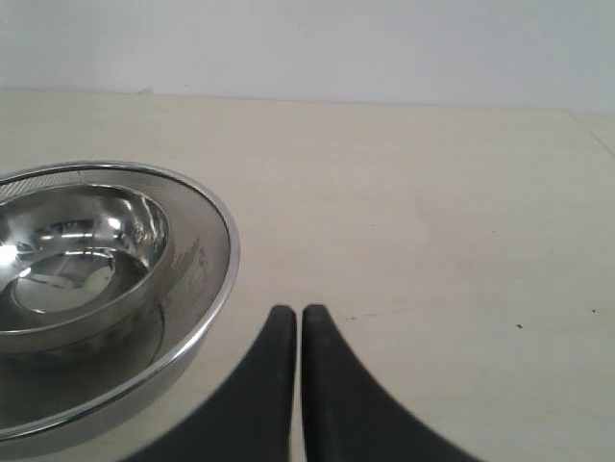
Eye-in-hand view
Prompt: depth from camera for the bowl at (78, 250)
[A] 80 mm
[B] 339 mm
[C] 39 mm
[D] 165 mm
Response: B

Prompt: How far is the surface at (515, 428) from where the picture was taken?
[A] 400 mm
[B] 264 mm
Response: B

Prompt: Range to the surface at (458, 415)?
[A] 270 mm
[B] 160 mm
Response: A

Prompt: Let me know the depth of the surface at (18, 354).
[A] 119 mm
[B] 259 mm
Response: B

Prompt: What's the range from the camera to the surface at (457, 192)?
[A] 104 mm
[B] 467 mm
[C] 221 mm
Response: B

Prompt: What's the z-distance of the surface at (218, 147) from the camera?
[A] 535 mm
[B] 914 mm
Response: A

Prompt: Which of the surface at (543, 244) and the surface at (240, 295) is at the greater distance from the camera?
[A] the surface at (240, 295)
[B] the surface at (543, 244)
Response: B

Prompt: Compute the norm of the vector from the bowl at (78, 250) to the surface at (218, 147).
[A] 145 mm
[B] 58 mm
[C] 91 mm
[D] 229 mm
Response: D

